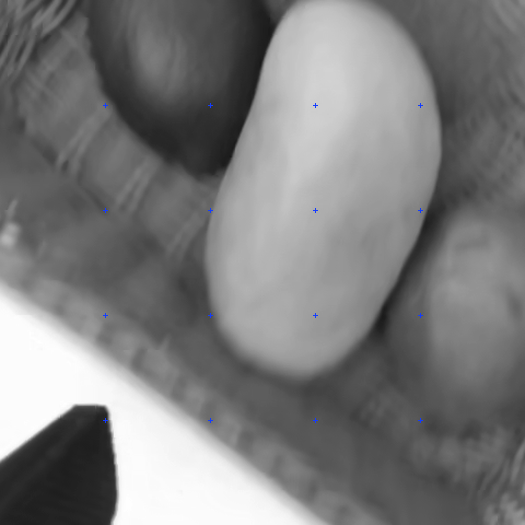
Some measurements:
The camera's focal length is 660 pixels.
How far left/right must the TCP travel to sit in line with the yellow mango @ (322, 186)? Around 0.4 centimetres to the left.
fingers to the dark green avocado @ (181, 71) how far 12.4 centimetres from the fingertips.
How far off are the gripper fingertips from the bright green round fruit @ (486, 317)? approx 9.8 centimetres
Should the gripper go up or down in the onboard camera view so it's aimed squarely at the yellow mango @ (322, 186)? Should be up.
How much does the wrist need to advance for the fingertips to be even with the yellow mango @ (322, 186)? About 8.0 centimetres, forward only.
